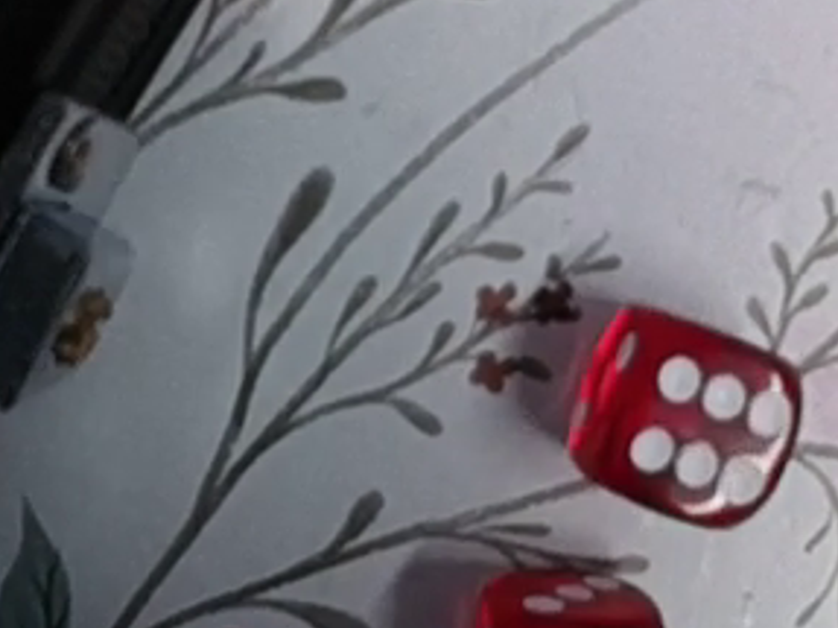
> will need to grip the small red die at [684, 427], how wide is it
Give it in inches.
Maybe 0.7 inches.
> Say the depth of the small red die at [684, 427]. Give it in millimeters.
77 millimeters from the camera.
